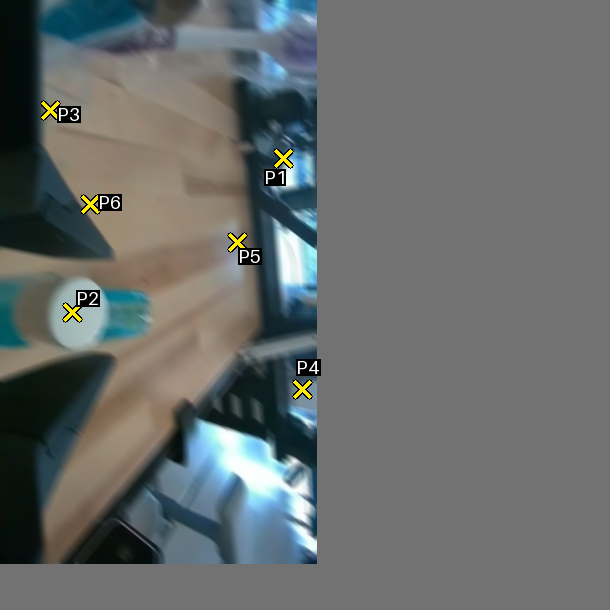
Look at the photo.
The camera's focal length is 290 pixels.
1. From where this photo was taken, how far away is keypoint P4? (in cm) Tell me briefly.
About 369.1 centimetres from the camera.
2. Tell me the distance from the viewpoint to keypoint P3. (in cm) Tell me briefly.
18.4 centimetres, roughly.
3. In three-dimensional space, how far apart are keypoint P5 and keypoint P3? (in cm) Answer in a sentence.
It's about 32.5 centimetres.
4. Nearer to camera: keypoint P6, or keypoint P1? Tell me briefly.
Keypoint P6, by the look of it.
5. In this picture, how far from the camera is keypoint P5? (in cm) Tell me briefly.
43.9 centimetres or so.
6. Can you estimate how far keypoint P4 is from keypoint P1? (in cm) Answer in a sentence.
They're about 394.7 centimetres apart.
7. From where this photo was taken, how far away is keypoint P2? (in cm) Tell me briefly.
8.9 centimetres or so.
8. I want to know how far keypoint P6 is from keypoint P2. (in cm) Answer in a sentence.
I get 13.9 centimetres.
